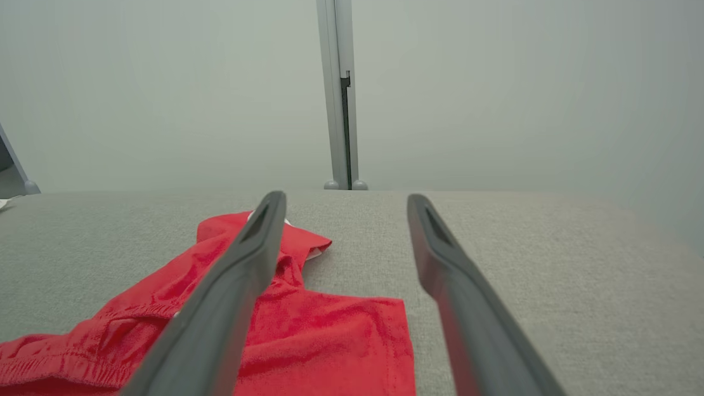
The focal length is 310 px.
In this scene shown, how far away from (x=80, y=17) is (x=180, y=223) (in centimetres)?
65.7

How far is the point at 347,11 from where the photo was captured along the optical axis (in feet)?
1.93

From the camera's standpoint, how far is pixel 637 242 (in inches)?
12.73

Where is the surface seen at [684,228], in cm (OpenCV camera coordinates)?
(77.5, 7.3, 69.3)

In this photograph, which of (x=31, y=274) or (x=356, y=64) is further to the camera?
(x=356, y=64)

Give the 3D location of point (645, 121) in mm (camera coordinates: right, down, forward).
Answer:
(590, -153, 595)

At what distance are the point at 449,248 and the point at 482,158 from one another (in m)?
0.67

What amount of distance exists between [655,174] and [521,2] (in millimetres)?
473

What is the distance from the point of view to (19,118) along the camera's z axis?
2.665ft

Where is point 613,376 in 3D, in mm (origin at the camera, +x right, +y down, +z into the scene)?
(173, 118, 201)

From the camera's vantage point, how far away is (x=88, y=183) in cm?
88.7

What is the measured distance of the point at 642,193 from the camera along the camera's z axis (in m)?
0.67

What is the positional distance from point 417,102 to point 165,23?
57.4 centimetres

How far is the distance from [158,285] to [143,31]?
0.67 metres

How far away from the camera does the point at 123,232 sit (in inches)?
14.96

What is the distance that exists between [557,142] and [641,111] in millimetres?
160

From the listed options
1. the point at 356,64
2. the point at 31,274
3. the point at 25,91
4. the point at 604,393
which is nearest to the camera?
the point at 604,393

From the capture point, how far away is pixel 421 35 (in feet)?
1.93

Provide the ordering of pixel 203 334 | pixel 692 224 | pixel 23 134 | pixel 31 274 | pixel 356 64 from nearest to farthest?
1. pixel 203 334
2. pixel 31 274
3. pixel 356 64
4. pixel 692 224
5. pixel 23 134

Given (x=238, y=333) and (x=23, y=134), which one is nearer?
(x=238, y=333)

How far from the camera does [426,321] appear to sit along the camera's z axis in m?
0.24

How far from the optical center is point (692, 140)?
0.60 m

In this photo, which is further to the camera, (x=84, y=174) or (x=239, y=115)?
(x=84, y=174)
